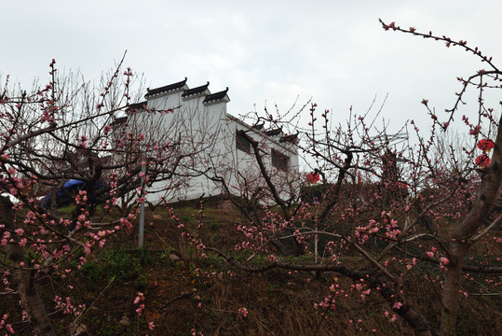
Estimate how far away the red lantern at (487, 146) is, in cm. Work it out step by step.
Edge pixels: (477, 145), (494, 145)
True size ≈ 18.6 cm
Apparent size = 494 - 477 = 17 px
Focal length ≈ 330 px
Distance = focal length * true size / apparent size = 330 * 18.6 / 17 = 361.1 cm
